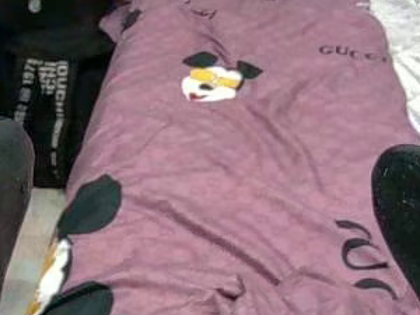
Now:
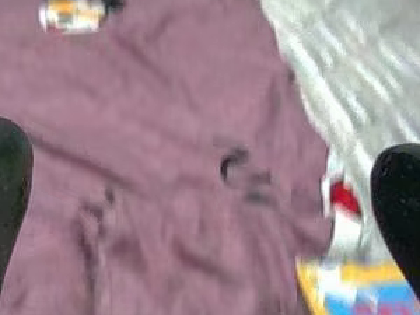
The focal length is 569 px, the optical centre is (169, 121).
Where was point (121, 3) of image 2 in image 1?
[256, 69]
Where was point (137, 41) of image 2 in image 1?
[270, 112]
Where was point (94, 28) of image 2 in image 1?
[231, 98]
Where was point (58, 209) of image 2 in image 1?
[198, 288]
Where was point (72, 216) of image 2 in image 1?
[209, 295]
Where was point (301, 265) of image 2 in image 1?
out of view
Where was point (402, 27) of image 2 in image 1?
out of view
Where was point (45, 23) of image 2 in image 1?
[188, 94]
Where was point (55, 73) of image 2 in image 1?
[196, 148]
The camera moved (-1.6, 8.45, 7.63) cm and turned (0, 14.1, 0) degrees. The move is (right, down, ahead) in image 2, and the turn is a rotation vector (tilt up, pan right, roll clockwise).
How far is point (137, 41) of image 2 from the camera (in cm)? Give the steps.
Match in image 1: (270, 112)
Lens distortion: small
With the camera's turn undone = (270, 112) rotated by (0, -14.1, 0) degrees = (129, 112)
Shift in y = 112 - 41 = 71 px
Pixels from centre = 112 - 121 = -9 px
Depth = (focal length × move down - pixels from centre × move ahead) / shift = (569 × 8.45 - (-9) × 7.63) / 71 = (4808.05 - (-68.67)) / 71 = 4876.72 / 71 = 68.7 cm
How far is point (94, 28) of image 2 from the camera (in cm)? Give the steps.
Match in image 1: (231, 98)
Lens distortion: small
With the camera's turn undone = (231, 98) rotated by (0, -14.1, 0) degrees = (90, 98)
Shift in y = 98 - 28 = 70 px
Pixels from centre = 98 - 121 = -23 px
Depth = (focal length × move down - pixels from centre × move ahead) / shift = (569 × 8.45 - (-23) × 7.63) / 70 = (4808.05 - (-175.49)) / 70 = 4983.54 / 70 = 71.2 cm
